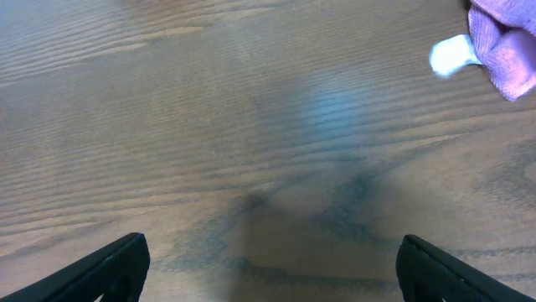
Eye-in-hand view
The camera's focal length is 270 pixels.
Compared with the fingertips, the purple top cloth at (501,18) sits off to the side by 17.9 cm right.
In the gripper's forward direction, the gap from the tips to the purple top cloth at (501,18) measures 16.1 cm.
